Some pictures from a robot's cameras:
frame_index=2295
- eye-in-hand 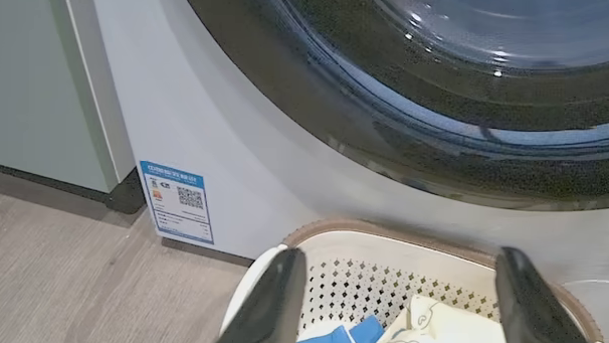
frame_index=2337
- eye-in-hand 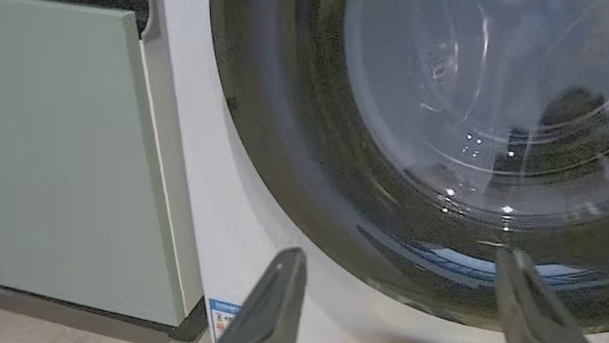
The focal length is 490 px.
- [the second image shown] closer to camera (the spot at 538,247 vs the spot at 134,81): spot at 538,247
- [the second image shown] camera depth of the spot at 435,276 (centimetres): 44
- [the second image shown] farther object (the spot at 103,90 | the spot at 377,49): spot at 103,90
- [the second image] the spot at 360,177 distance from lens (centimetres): 44
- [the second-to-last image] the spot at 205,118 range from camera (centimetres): 46
